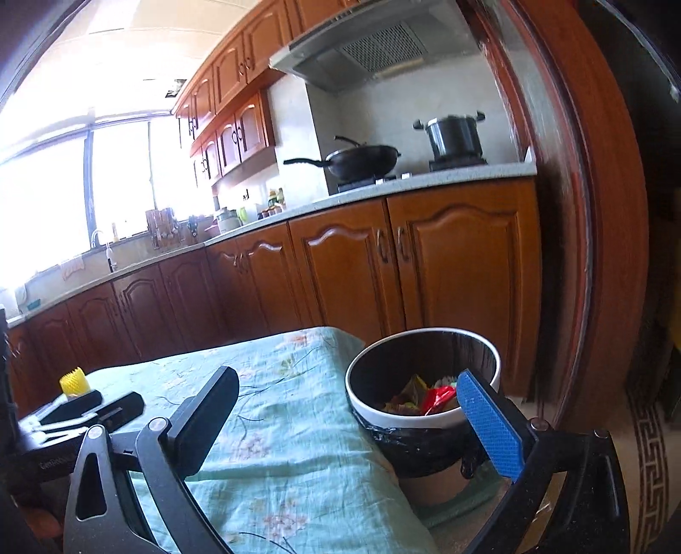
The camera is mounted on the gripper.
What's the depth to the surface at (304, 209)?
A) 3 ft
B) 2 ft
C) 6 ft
A)
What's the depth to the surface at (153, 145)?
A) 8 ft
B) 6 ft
B)
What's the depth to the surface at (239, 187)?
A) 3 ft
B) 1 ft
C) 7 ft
C)
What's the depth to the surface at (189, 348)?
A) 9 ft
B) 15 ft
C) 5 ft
C)
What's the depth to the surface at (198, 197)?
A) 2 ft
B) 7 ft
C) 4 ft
B)
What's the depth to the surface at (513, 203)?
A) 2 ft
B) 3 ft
A)
